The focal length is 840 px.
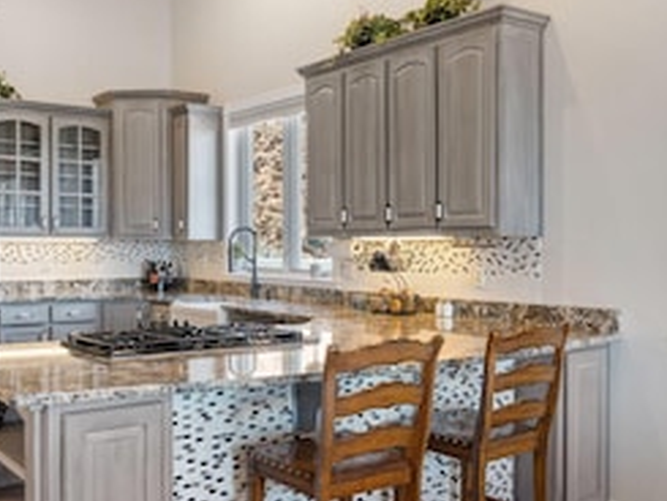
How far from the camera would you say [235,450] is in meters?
2.92

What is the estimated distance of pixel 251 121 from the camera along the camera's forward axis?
20.4ft

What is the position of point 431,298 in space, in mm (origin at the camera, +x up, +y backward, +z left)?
(-263, -4656, -541)

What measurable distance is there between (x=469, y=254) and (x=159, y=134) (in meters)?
3.05

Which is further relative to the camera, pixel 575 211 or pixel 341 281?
pixel 341 281

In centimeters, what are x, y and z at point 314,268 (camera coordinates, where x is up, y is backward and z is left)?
(-12, -569, 13)

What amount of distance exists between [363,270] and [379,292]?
0.25 m

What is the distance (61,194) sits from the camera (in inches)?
253

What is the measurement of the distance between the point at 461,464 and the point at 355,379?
2.07 ft

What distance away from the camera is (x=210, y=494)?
285 cm

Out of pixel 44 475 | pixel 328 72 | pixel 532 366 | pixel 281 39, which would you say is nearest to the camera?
pixel 44 475

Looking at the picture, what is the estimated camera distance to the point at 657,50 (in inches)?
141

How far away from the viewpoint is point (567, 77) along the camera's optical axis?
3920 millimetres

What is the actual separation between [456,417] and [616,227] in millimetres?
1204

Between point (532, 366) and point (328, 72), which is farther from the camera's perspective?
point (328, 72)

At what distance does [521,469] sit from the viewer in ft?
11.9

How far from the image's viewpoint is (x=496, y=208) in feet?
12.7

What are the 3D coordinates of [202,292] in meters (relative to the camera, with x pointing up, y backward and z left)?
(-0.33, -6.68, 1.04)

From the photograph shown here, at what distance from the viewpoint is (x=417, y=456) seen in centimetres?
266

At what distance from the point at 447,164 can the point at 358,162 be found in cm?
68

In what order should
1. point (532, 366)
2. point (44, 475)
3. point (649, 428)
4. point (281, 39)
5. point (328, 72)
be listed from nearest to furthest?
1. point (44, 475)
2. point (532, 366)
3. point (649, 428)
4. point (328, 72)
5. point (281, 39)

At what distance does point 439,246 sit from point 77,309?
10.4 feet

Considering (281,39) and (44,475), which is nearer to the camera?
(44,475)
